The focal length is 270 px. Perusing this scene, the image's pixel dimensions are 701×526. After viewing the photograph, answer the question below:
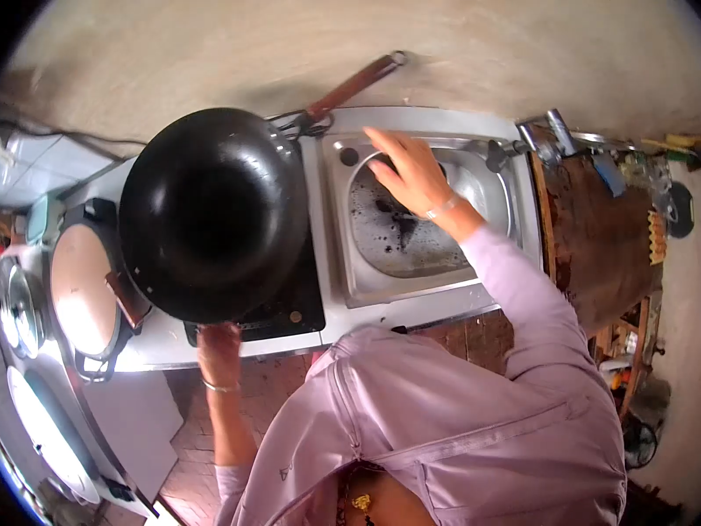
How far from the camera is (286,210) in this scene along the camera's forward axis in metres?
0.438

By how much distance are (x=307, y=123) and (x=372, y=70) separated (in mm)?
128

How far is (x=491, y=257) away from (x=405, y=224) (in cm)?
37.7

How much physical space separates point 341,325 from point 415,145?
364 millimetres

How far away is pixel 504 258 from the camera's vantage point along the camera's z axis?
0.891 ft

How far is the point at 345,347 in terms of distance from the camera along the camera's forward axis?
533 millimetres

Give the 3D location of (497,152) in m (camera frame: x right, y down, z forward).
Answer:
(0.310, -0.239, 0.479)

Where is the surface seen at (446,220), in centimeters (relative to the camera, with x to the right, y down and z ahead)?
(11.1, -5.0, 29.6)

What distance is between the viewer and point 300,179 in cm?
45.2

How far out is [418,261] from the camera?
65.4 centimetres

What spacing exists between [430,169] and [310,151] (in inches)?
11.16

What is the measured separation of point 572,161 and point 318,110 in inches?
32.54

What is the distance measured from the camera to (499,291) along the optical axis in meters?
0.298

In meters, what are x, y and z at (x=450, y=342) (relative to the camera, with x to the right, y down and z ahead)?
(0.519, 0.415, 1.299)

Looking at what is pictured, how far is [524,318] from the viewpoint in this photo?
264mm

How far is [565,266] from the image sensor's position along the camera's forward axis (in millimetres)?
631

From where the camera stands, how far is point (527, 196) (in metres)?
0.588
